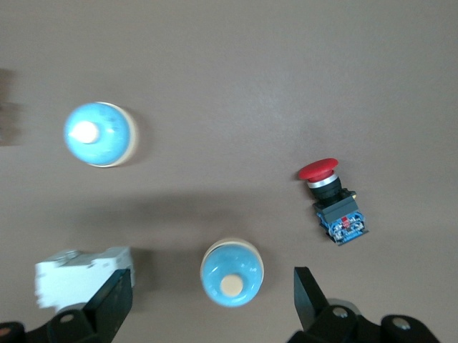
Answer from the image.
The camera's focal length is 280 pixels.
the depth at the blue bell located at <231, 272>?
That's 254 millimetres.
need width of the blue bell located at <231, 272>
My estimate is 61 millimetres.
